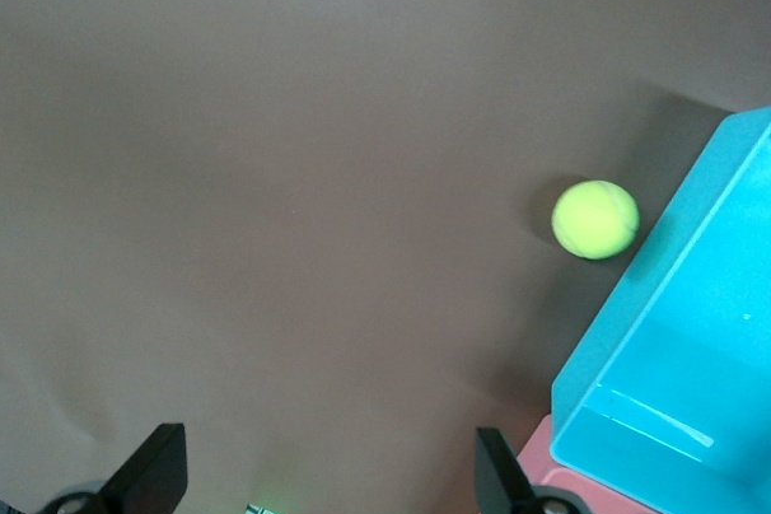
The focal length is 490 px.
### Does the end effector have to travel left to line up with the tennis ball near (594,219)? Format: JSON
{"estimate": false}

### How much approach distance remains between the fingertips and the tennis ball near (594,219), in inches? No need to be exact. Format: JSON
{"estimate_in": 10}

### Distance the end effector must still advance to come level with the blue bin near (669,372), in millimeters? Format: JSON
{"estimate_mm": 300}

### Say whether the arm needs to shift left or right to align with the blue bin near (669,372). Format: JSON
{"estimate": "right"}

